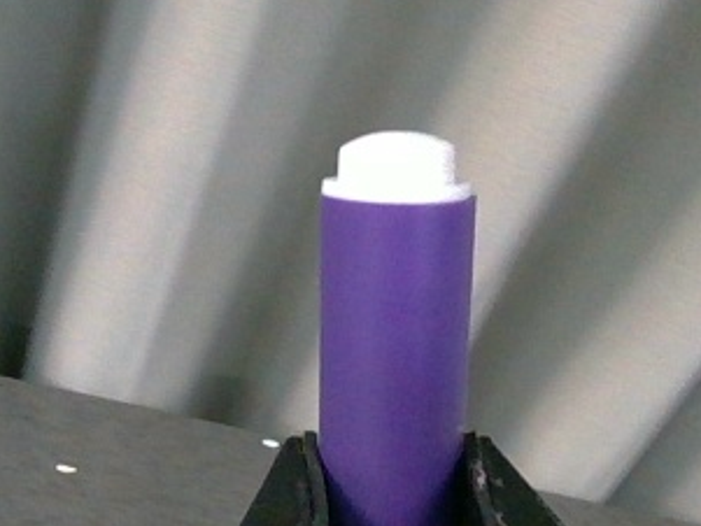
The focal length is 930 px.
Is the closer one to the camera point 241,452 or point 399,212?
point 399,212

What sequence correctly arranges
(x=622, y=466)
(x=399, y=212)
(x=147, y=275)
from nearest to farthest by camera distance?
(x=399, y=212), (x=147, y=275), (x=622, y=466)

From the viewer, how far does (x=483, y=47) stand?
0.384 metres

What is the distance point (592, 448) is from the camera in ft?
1.609

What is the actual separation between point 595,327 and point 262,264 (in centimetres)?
16.8

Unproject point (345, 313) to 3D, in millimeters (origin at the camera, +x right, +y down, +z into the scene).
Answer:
(-1, 5, 87)

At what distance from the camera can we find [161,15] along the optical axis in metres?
0.345

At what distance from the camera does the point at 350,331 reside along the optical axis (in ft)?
0.286

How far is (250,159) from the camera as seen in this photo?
386 mm

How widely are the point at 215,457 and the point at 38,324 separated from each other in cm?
10.7

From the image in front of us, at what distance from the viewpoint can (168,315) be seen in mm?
417

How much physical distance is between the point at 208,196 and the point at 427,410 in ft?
0.995

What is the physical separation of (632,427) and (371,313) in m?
0.423

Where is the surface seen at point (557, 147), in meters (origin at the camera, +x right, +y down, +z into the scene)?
(0.083, -0.047, 0.383)

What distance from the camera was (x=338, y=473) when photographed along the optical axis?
89mm

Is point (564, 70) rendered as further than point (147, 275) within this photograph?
No

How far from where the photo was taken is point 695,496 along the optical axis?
0.553 m

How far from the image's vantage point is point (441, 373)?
0.288 feet

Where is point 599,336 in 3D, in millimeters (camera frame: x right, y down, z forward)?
(123, 37, 469)

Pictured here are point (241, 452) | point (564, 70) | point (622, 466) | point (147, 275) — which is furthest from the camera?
point (622, 466)

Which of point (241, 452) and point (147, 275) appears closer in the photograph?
point (147, 275)

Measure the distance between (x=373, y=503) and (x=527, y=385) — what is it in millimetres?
423

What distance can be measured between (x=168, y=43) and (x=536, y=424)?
0.285 metres
